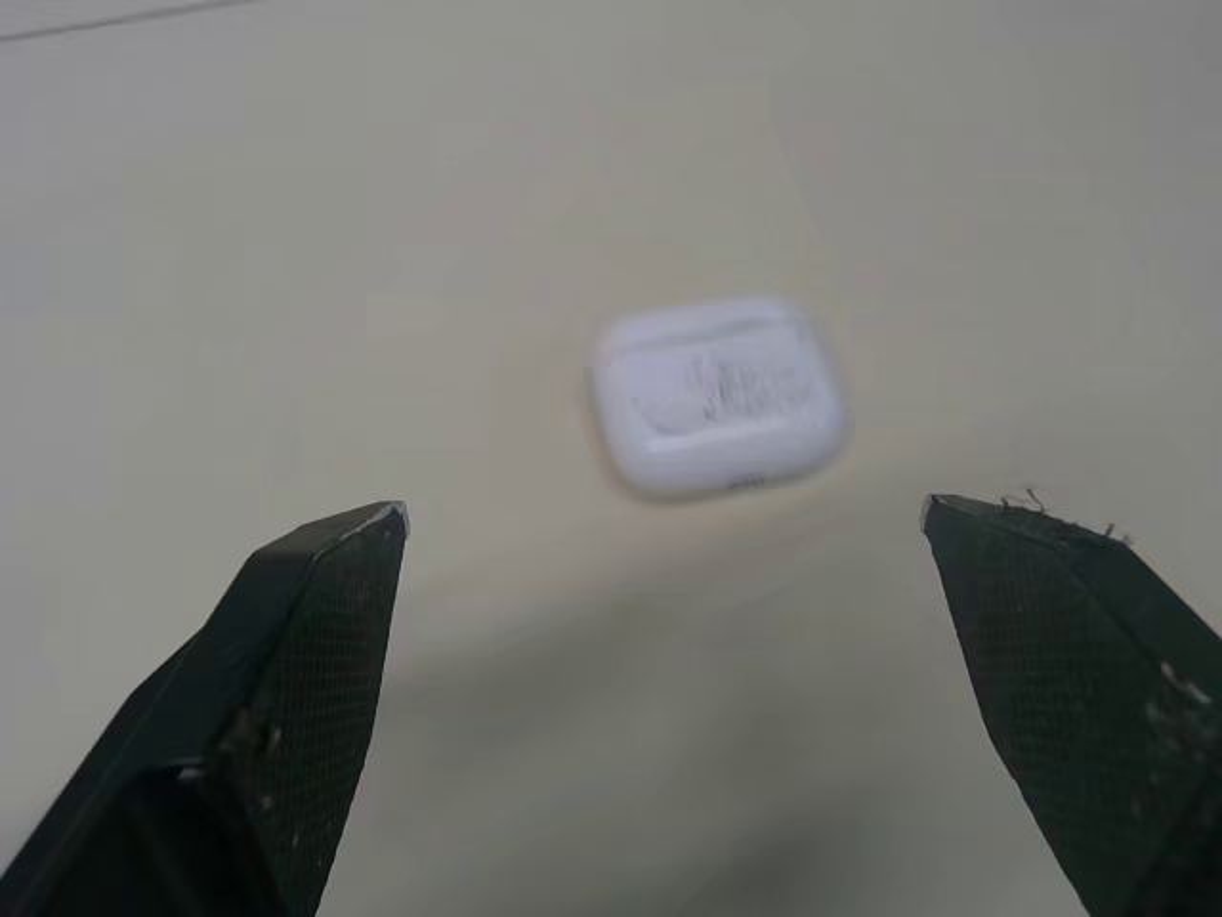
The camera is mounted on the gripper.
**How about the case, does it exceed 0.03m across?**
Yes

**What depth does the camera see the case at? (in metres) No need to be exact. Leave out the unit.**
0.16

